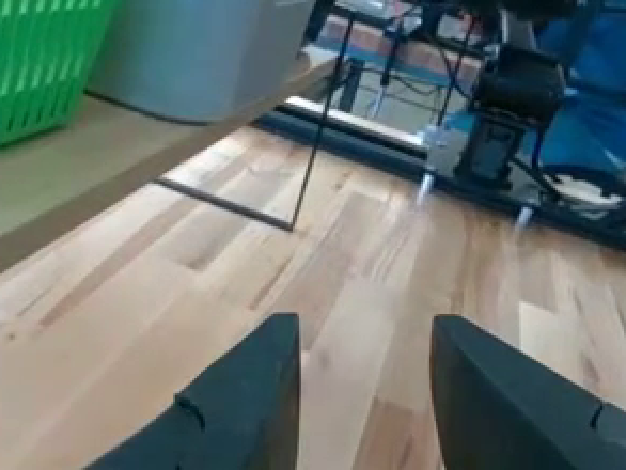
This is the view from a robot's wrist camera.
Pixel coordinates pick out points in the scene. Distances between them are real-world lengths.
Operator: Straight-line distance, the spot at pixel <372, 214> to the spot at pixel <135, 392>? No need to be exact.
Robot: Best guess: 34 centimetres.
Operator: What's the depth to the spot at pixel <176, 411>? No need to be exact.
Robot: Approximately 7 centimetres.
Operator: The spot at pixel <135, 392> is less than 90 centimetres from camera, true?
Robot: Yep
